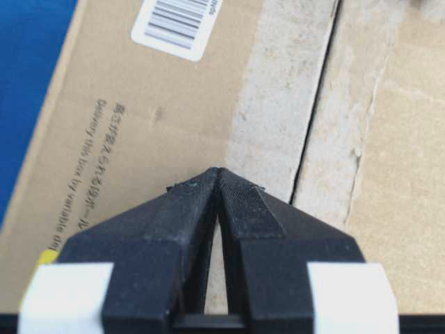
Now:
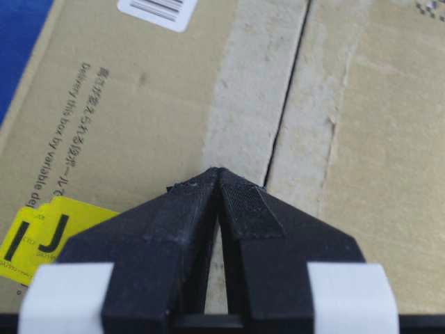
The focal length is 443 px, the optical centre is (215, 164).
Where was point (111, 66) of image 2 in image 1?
[127, 101]
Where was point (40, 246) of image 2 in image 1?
hidden
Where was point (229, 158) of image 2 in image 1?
hidden
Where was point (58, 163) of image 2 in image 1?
[78, 205]
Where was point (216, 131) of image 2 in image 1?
[235, 167]
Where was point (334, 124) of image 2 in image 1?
[358, 157]
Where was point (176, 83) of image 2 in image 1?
[194, 117]
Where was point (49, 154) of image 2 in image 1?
[69, 196]
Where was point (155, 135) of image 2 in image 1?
[173, 173]
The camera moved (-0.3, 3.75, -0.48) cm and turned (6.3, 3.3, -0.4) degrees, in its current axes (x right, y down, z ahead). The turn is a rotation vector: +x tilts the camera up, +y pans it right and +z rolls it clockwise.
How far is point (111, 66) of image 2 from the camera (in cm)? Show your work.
Same point in image 1: (127, 101)
Lens distortion: small
Without the rotation = (127, 101) rotated by (-6.3, -3.3, 0.4) degrees = (101, 149)
Disparity in y = 149 − 66 = 83 px
Pixels from centre = 149 − 164 = -15 px
Depth = (focal length × move down − pixels from centre × move ahead) / disparity = (443 × 3.75 − (-15) × (-0.48)) / 83 = (1661.25 − 7.2) / 83 = 1654.05 / 83 = 19.9 cm
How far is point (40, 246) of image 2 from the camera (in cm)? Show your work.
Same point in image 1: hidden, so can't triangulate
Depth by eye ≈ 17.4 cm
